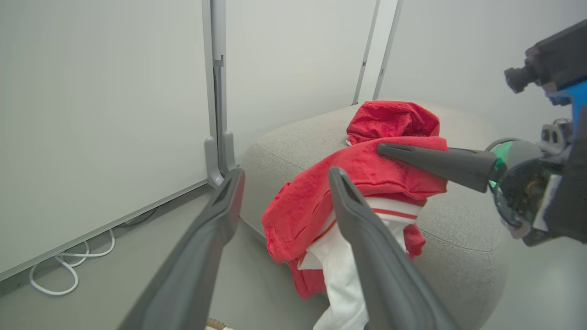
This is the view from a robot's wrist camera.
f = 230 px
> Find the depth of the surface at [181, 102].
651 millimeters
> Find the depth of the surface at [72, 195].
512 millimeters
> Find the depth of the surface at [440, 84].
1170 millimeters
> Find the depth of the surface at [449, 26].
1067 millimeters
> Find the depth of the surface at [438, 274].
315 millimeters
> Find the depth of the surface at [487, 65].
1018 millimeters
